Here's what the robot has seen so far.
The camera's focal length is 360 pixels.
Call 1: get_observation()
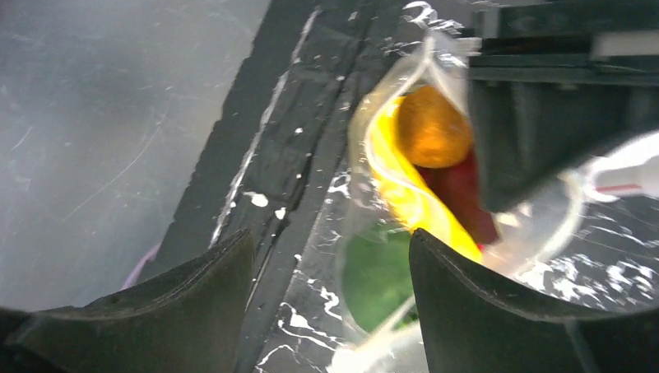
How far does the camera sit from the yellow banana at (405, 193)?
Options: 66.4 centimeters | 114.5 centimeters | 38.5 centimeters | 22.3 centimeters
22.3 centimeters
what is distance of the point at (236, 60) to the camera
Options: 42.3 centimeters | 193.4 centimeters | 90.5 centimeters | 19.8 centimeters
42.3 centimeters
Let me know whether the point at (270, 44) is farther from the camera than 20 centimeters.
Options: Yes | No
Yes
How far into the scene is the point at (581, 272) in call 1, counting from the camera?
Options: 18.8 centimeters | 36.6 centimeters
36.6 centimeters
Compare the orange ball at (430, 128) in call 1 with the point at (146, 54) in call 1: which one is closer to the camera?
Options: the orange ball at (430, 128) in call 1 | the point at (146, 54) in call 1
the orange ball at (430, 128) in call 1
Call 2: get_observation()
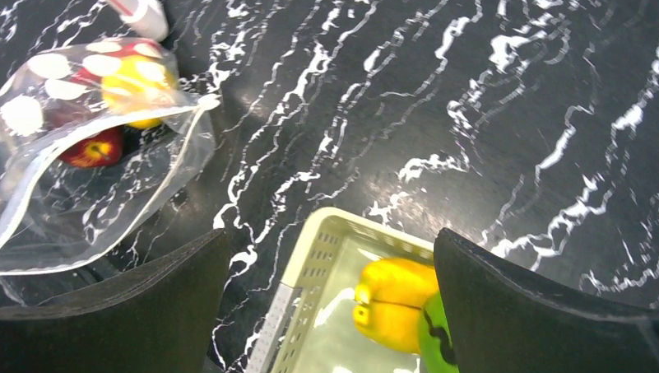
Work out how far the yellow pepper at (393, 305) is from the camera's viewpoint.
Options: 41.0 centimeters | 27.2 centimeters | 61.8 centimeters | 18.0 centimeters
27.2 centimeters
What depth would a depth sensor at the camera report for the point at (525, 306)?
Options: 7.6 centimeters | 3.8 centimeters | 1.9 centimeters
7.6 centimeters
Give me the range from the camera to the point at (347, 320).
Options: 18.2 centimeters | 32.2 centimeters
32.2 centimeters
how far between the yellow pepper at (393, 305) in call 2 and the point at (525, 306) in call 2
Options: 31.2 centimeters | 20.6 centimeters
20.6 centimeters
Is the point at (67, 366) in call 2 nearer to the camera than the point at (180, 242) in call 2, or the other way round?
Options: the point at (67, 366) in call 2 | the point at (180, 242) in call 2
the point at (67, 366) in call 2
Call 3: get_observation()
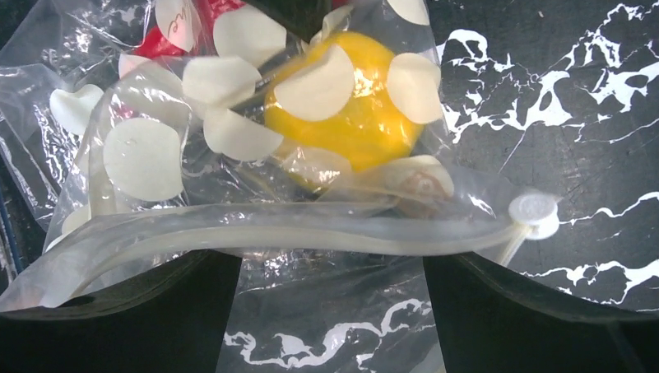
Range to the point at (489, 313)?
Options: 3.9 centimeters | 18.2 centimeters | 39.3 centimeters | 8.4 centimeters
8.4 centimeters
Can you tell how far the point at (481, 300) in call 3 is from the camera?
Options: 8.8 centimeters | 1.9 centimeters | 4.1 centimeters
8.8 centimeters
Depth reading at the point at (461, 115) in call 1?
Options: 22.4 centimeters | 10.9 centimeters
22.4 centimeters
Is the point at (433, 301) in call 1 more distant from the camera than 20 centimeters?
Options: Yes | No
No
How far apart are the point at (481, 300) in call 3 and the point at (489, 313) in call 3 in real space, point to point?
0.5 centimeters
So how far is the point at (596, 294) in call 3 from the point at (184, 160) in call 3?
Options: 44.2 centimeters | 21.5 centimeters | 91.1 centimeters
21.5 centimeters
